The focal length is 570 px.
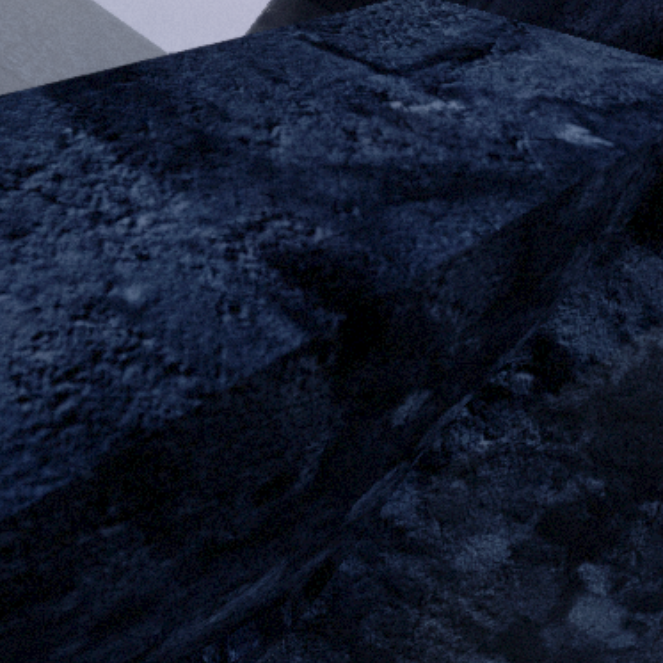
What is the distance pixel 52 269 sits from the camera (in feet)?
1.73

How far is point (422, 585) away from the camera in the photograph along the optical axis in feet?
4.24

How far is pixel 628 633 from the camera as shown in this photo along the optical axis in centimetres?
154

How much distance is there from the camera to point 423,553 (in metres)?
1.26

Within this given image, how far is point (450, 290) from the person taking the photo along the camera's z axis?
64 centimetres

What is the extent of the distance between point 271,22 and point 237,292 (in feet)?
19.1

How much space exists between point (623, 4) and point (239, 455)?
1407 mm

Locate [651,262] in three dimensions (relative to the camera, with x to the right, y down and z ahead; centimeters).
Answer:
(62, -14, 115)

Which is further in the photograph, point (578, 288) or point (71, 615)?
point (578, 288)

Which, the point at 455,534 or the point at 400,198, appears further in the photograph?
the point at 455,534

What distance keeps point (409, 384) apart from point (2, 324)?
504 millimetres

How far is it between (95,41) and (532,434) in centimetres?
4067

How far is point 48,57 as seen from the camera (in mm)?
31493

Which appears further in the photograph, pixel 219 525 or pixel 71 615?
pixel 219 525

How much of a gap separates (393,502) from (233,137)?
795 mm

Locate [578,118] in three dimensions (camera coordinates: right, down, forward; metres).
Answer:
(0.35, -0.31, 0.82)

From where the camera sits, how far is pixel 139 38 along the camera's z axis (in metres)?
36.4

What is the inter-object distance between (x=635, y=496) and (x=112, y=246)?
4.26ft

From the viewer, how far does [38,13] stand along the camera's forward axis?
32.1 metres

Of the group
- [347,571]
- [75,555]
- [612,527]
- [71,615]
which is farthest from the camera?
[612,527]

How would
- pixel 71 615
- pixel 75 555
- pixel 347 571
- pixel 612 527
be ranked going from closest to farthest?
1. pixel 75 555
2. pixel 71 615
3. pixel 347 571
4. pixel 612 527

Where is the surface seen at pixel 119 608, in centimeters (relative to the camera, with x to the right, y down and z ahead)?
(-23, 29, 60)

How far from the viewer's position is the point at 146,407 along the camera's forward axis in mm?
422
